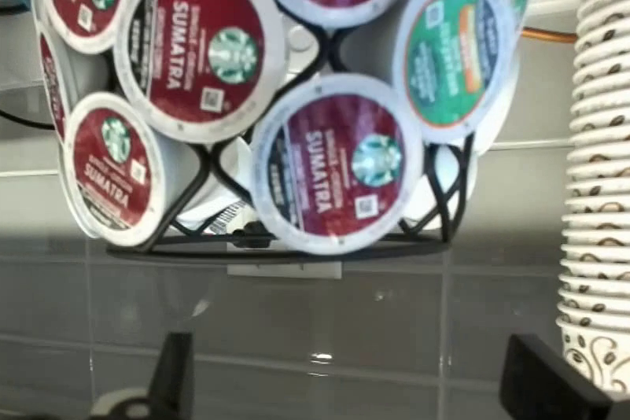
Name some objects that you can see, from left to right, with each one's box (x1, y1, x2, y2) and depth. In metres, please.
- coffee pod: [35, 20, 108, 142]; 0.190 m
- coffee pod: [62, 93, 250, 247]; 0.190 m
- coffee pod: [114, 0, 287, 143]; 0.166 m
- coffee pod: [251, 73, 423, 255]; 0.162 m
- coffee pod: [283, 15, 320, 84]; 0.160 m
- coffee pod: [393, 0, 517, 143]; 0.176 m

